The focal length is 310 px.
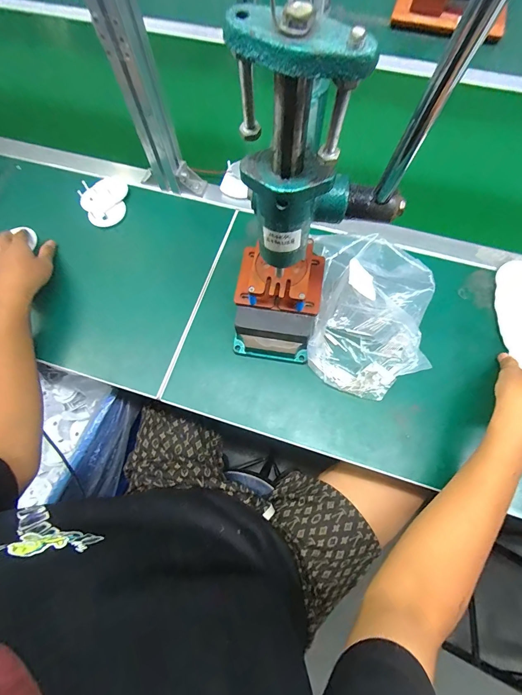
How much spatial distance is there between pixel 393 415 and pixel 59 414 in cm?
80.3

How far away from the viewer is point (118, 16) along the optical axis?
32.4 centimetres

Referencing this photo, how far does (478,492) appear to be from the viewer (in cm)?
32.7

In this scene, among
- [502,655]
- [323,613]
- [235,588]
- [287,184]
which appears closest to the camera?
[287,184]

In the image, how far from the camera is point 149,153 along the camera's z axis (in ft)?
1.646

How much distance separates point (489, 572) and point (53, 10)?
193.4cm

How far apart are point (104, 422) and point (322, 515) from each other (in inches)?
17.26

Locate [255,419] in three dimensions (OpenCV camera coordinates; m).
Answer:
(-0.007, 0.099, 0.430)

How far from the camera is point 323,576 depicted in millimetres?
500

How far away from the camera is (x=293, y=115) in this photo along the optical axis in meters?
0.178

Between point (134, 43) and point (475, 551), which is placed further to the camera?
point (134, 43)

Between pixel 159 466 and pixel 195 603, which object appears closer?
pixel 195 603

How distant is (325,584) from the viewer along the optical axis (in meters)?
0.503

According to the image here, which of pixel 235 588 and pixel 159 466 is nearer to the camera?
pixel 235 588

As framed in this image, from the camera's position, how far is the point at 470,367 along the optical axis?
0.439 meters

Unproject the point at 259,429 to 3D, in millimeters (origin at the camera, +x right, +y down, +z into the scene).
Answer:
(-1, 113, 426)

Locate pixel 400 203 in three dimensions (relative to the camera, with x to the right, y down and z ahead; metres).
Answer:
(0.116, -0.120, 0.260)

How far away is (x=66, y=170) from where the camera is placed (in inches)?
22.35

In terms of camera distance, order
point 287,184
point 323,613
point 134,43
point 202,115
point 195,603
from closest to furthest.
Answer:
point 287,184 → point 195,603 → point 134,43 → point 323,613 → point 202,115

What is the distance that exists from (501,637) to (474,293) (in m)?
1.131

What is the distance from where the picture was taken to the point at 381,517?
0.532 meters

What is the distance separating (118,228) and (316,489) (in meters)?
0.589

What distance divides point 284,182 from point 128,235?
1.375 ft
